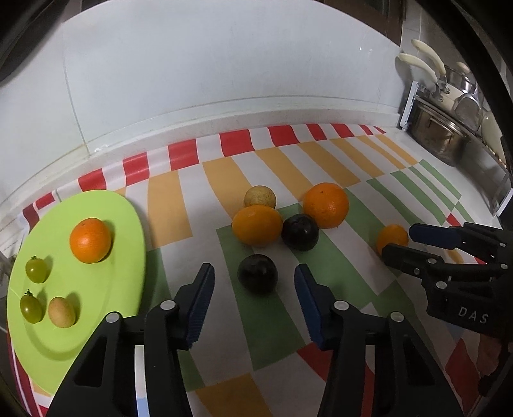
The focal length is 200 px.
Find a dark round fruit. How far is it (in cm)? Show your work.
Position in the image: (257, 272)
Opposite edges: (238, 267), (277, 280)
Apparent size = √((277 − 238)² + (280 − 267)²) = 41 px
True size ≈ 2.6 cm
Distance from the camera = focal length × true size ÷ apparent size = 200 × 2.6 ÷ 41 = 12.7 cm
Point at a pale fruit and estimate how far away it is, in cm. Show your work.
Position in the image: (259, 194)
Opposite edges: (245, 195), (275, 197)
Apparent size = √((275 − 245)² + (197 − 195)²) = 30 px
True size ≈ 2.6 cm
Distance from the camera = focal length × true size ÷ apparent size = 200 × 2.6 ÷ 30 = 17.3 cm
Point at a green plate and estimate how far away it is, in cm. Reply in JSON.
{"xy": [107, 285], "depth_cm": 11.4}
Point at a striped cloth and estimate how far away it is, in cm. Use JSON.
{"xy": [186, 190], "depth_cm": 19.9}
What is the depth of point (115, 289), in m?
0.110
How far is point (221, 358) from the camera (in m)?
0.098
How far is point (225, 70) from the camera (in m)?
0.200
